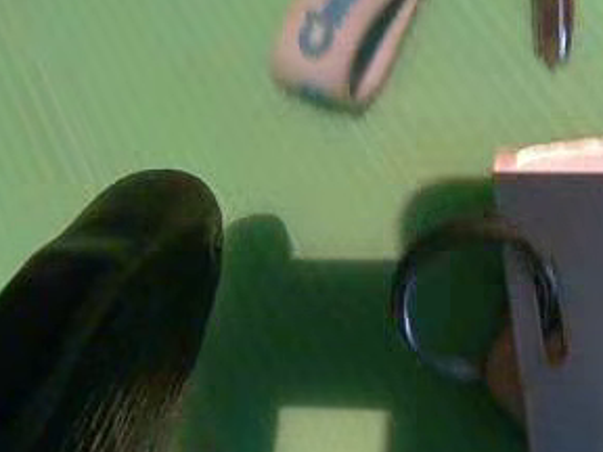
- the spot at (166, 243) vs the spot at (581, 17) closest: the spot at (166, 243)
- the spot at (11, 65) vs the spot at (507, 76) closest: the spot at (507, 76)
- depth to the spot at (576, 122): 12.7 centimetres
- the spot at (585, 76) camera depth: 12.8 centimetres
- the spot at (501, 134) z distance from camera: 13.0 centimetres
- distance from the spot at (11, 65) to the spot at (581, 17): 10.3 centimetres
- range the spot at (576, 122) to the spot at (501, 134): 1.2 centimetres
